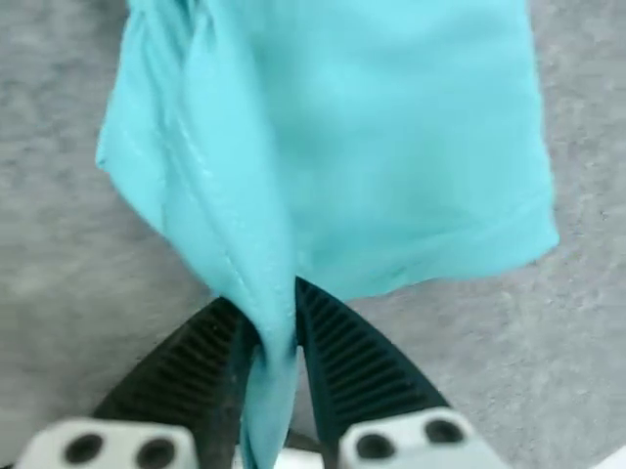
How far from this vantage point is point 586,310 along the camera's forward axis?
28.2 centimetres

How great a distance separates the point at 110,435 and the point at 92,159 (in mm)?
102

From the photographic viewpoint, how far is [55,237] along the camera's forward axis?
15.5 cm

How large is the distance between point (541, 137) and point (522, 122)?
20 mm

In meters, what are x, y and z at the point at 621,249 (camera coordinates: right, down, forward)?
(0.188, 0.013, 0.267)

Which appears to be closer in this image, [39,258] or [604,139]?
[39,258]

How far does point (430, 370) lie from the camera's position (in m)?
0.258

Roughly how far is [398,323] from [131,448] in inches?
7.06

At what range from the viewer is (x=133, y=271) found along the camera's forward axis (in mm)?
171

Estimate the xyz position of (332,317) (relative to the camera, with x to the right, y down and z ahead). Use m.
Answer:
(0.006, 0.022, 0.113)

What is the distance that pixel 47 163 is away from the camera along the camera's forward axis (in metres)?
0.144

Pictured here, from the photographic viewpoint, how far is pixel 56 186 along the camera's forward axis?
148 millimetres

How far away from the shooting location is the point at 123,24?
0.135 metres

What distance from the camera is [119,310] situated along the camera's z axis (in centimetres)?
17.6

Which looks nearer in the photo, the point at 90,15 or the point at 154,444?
the point at 154,444

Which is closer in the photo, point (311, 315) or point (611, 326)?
point (311, 315)

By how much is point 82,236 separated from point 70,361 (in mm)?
55

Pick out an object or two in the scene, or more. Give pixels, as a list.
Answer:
- teal shirt [333,147]
